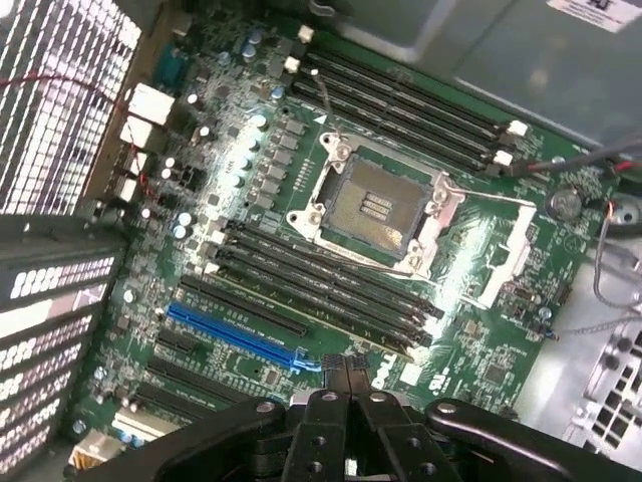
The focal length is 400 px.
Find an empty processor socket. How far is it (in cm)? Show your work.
Position in the image: (376, 206)
Endpoints: (336, 188), (418, 224)
Span in pixels = sqrt((418 - 336)^2 + (224 - 188)^2) = 90 px
True span ≈ 5.9 cm
Depth = focal length * true span / span in pixels = 400 * 5.9 / 90 = 26.2 cm
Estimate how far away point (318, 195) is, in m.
0.261
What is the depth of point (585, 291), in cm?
26.5
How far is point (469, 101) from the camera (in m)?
0.258
